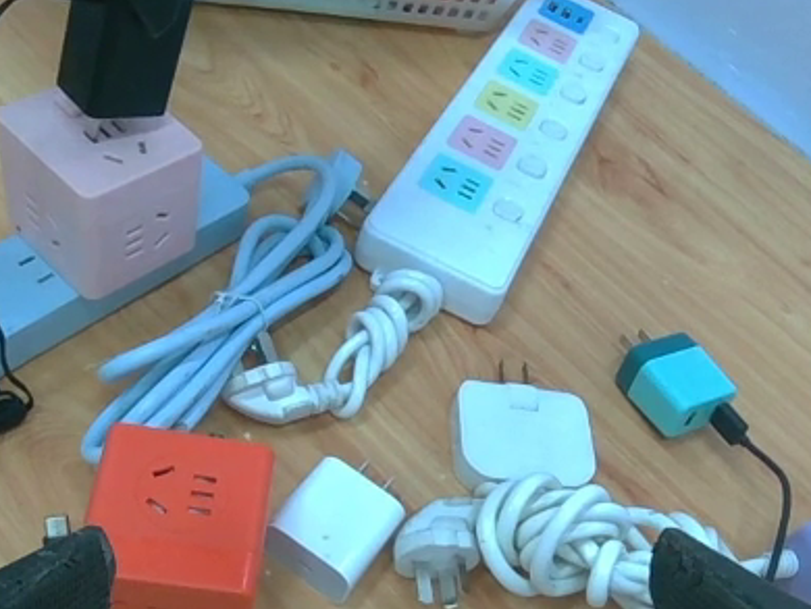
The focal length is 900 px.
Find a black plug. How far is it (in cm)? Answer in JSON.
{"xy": [119, 40], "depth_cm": 31.9}
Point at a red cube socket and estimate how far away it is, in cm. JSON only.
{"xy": [175, 531], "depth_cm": 29.8}
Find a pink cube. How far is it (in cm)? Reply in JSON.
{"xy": [96, 194], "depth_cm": 33.5}
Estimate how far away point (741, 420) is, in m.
0.438
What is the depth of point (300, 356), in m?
0.424
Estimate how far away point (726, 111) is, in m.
0.642
